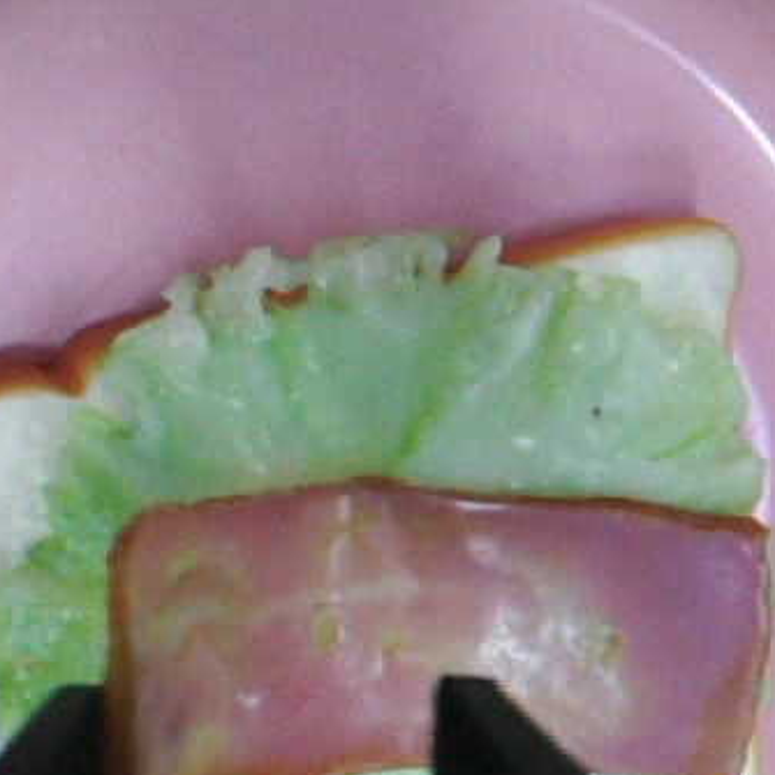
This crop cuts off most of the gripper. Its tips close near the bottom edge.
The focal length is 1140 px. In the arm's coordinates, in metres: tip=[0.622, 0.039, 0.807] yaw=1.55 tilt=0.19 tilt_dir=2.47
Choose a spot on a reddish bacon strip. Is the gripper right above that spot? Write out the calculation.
Reddish bacon strip: pixel (294, 623)
Spot straight below the gripper: (254, 724)
Error right in the picture ~ 0.005 m
Error up in the picture ~ 0.009 m
Picture right, in the arm's axes = (cos(yaw), sin(yaw)) = (cos(1.55), sin(1.55)) = (0.021, 1.000)
Picture up, in the arm's axes = (-sin(yaw), cos(yaw)) = (-1.000, 0.021)
Move = error right * picture right + error up * picture up = 0.005 * (0.021, 1.000) + 0.009 * (-1.000, 0.021) = (-0.009, 0.005) m
Target = tip + move = (0.622, 0.039) + (-0.009, 0.005) = (0.613, 0.044) m
Length of the move = sqrt((-0.009)**2 + 0.005**2) = 0.010 m
Lined up (within 0.02 m)? 0.010 < 0.02, so yes
